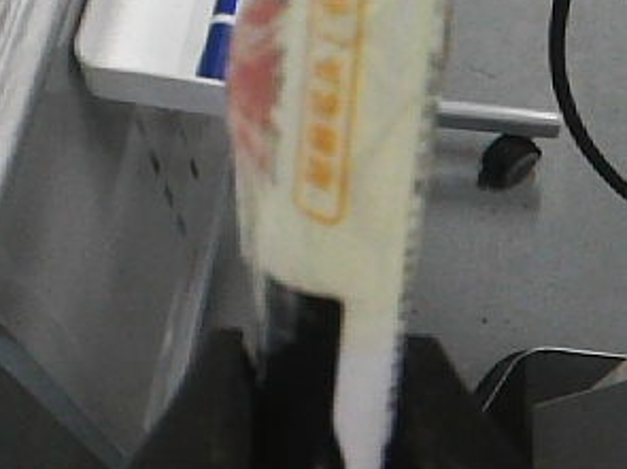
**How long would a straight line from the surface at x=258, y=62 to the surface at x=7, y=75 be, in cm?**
18.0 cm or so.

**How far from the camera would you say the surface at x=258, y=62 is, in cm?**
Looks like 9.5 cm.

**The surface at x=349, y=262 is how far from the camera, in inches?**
3.9 in or so.

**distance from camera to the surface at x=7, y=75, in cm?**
About 25.8 cm.

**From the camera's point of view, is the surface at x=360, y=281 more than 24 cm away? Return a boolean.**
False

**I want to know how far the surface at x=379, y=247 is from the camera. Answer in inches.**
I'd say 3.9 in.

